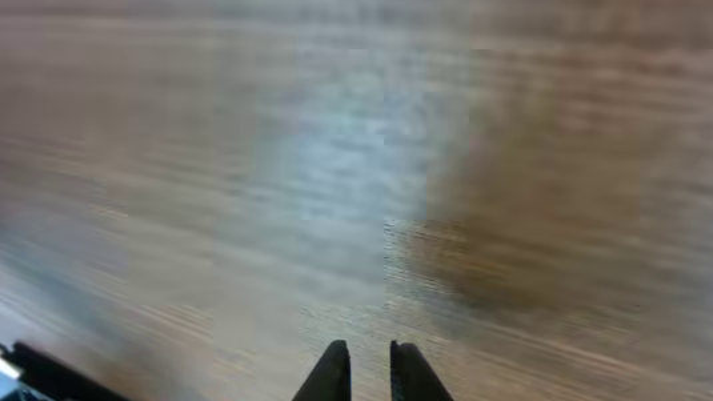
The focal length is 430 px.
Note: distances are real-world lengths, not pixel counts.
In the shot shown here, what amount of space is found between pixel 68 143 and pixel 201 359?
125 mm

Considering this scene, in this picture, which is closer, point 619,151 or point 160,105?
point 619,151

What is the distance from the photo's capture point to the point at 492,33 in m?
0.060

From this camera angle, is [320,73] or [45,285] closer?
[320,73]

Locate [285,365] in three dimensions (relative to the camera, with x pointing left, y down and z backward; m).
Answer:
(0.028, 0.065, -0.172)

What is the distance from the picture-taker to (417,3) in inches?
2.45

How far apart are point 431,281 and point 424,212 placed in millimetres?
21

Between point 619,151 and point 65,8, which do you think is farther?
point 65,8

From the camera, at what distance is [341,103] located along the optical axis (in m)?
0.080

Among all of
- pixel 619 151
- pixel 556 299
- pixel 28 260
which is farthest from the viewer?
pixel 28 260

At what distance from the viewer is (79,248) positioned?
19.6cm

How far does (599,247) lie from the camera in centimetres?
7.3

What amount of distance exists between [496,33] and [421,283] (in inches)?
2.35

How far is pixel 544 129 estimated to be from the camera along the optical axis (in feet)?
0.212

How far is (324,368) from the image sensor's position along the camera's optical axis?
0.253 ft

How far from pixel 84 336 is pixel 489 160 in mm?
333

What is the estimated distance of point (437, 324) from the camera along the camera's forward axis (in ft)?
0.355

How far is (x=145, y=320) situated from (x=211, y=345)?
44 millimetres

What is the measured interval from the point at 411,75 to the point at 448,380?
0.301 feet

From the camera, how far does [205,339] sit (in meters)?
0.195

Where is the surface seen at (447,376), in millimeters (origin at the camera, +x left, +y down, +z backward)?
(-26, 50, -122)

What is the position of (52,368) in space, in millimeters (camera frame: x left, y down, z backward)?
(305, 169, -448)

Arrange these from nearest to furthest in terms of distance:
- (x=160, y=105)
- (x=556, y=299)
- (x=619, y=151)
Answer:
1. (x=619, y=151)
2. (x=556, y=299)
3. (x=160, y=105)
